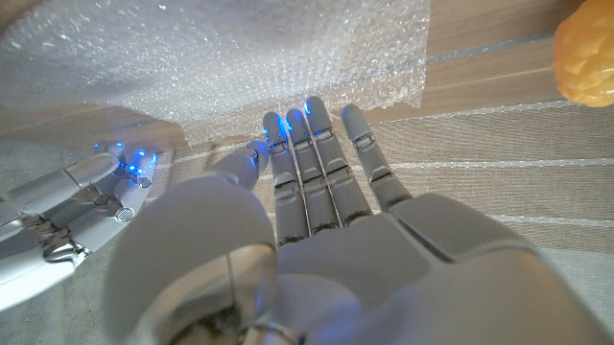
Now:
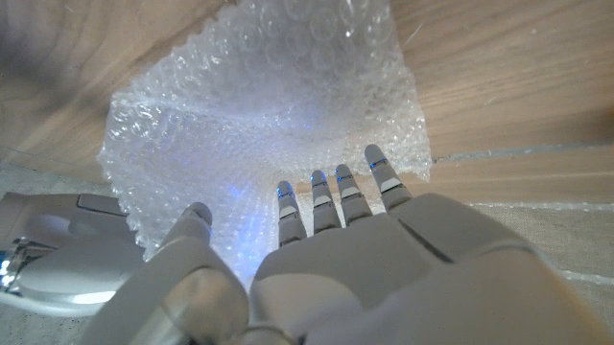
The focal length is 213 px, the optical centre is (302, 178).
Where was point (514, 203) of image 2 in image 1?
[454, 112]
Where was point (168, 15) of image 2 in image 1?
out of view
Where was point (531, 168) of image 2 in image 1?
[481, 69]
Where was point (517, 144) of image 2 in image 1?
[480, 41]
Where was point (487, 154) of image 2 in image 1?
[452, 56]
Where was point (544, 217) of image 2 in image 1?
[474, 121]
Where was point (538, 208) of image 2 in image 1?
[471, 114]
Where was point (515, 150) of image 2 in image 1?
[476, 49]
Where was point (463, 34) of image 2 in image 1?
out of view
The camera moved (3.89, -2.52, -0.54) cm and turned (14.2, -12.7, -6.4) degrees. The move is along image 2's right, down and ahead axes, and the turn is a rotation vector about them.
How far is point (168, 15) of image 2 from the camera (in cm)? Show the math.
In image 1: out of view, so can't triangulate
Depth by eye ≈ 11.5 cm
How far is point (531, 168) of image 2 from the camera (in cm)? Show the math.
In image 1: (481, 69)
Lens distortion: small, but non-square pixels can throw off triangulation
Depth by eye ≈ 25.2 cm
